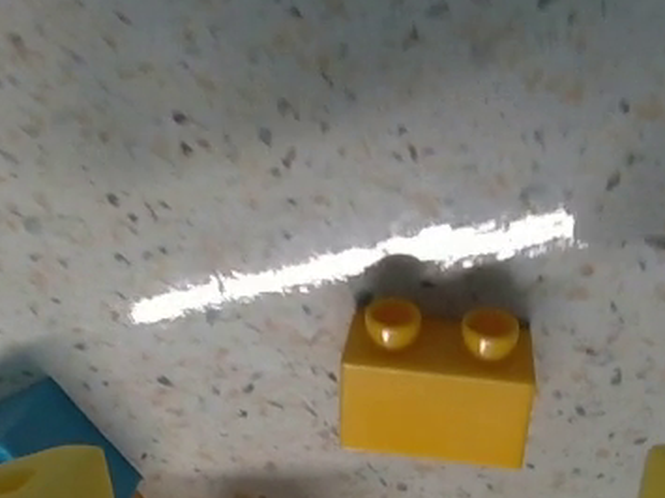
[request] To close the gap between the blue lego near (32, 422) and the yellow square lego near (424, 399) by moving only the yellow square lego near (424, 399), which way should the arm slide it in the image, left or right? Format: JSON
[reply] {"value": "left"}
[request] After rotating the picture a whole turn, is the blue lego near (32, 422) on the right or left of the yellow square lego near (424, 399)? Format: JSON
[reply] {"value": "left"}
